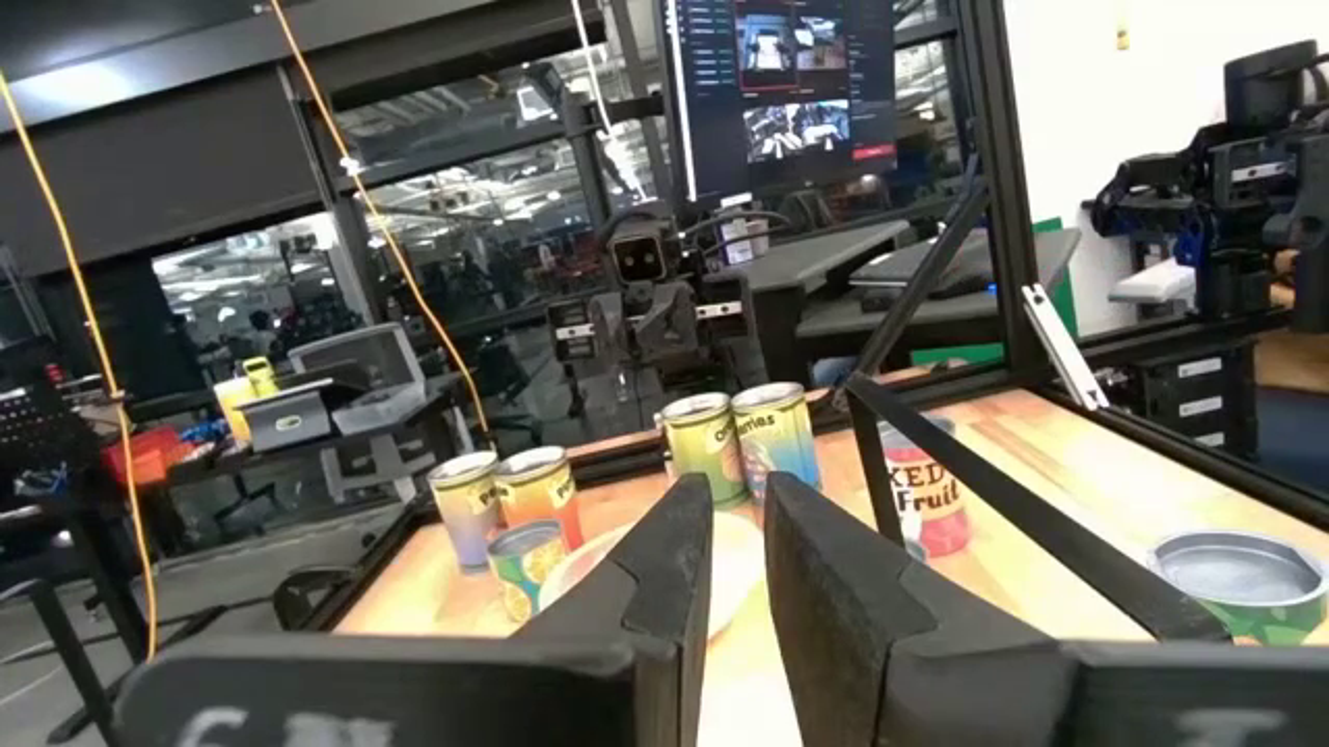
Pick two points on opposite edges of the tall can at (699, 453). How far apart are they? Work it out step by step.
Physical size ≈ 6.1 cm
Edge pixels: (673, 459), (739, 446)
Size in the image = sqrt((739 - 673)^2 + (459 - 446)^2) = 67 px
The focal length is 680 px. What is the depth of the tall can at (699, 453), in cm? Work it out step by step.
Distance from the camera = focal length * physical size / size in the image = 680 * 6.1 / 67 = 61.9 cm
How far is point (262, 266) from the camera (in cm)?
347.4
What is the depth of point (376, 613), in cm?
59.9
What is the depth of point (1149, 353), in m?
0.724
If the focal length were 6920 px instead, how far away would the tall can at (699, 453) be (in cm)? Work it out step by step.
Distance from the camera = focal length * physical size / size in the image = 6920 * 6.1 / 67 = 630.0 cm
